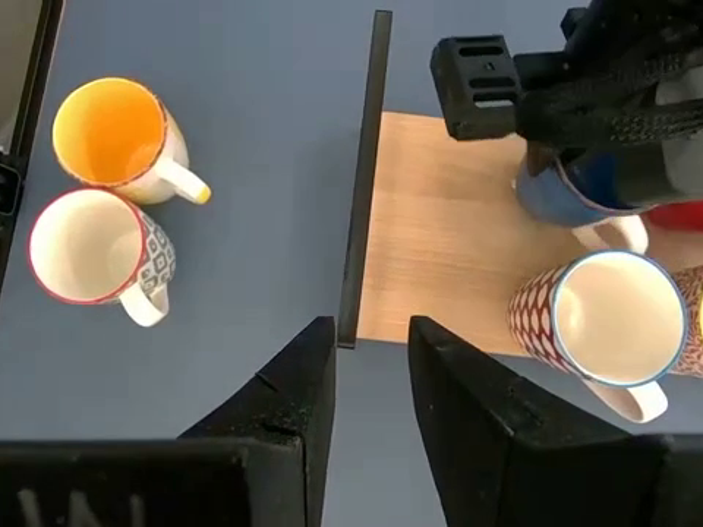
Q1. which one closer to camera, the spot at pixel (x=548, y=475) or the spot at pixel (x=400, y=469)?
A1. The spot at pixel (x=548, y=475).

Q2. depth of the spot at pixel (x=299, y=249)
Give it in centimetres. A rough figure will do. Spell it out.
A2. Forty-five centimetres.

Q3. What distance is there between the spot at pixel (x=233, y=368) and the spot at pixel (x=533, y=242) (centimetres)? A rough figure will do. Spell it out.
A3. Twenty-nine centimetres.

Q4. What's the camera's distance to the spot at pixel (x=233, y=368) (centimetres)? A rough figure will do. Spell it out.
A4. Forty-three centimetres.

Q5. From the camera, how far is the spot at pixel (x=604, y=261) (centimetres)? A rough figure will do. Spell it out.
A5. Thirty centimetres.

Q6. i need the depth for the spot at pixel (x=362, y=476)
Give it in centimetres. A rough figure will do. Spell it out.
A6. Forty-two centimetres.

